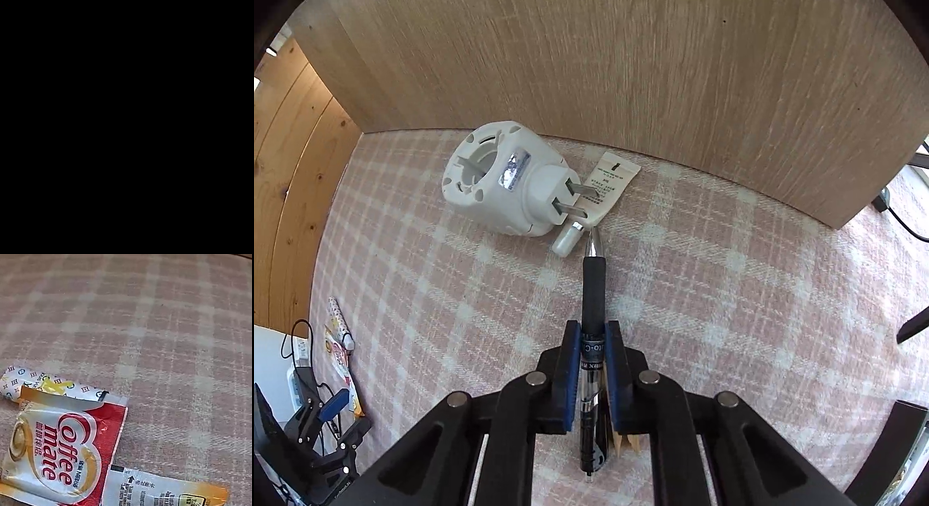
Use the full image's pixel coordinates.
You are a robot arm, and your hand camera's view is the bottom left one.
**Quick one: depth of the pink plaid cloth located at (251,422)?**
6 in.

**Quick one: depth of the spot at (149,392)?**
6 in.

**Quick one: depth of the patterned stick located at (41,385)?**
6 in.

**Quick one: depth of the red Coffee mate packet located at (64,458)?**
5 in.

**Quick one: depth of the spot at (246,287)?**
10 in.

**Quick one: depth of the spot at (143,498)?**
4 in.

